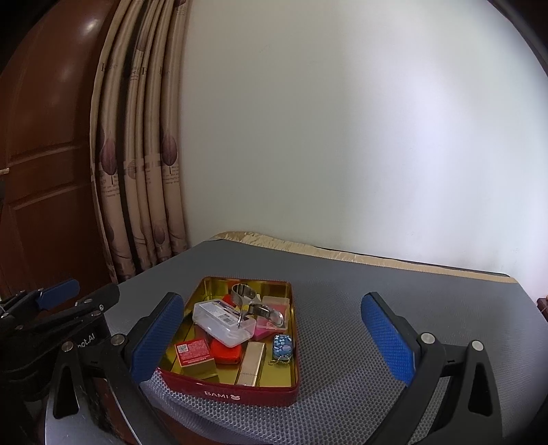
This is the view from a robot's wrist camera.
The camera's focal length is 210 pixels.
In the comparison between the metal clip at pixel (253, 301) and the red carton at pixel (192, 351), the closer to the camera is the red carton.
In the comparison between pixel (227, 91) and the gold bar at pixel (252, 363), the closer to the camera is the gold bar at pixel (252, 363).
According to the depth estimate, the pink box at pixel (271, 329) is 330 millimetres from the camera.
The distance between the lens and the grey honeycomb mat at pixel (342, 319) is 375 millimetres.
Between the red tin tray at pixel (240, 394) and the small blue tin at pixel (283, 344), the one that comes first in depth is the red tin tray.
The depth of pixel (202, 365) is 225 millimetres.
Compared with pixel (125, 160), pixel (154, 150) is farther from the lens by 107 millimetres.
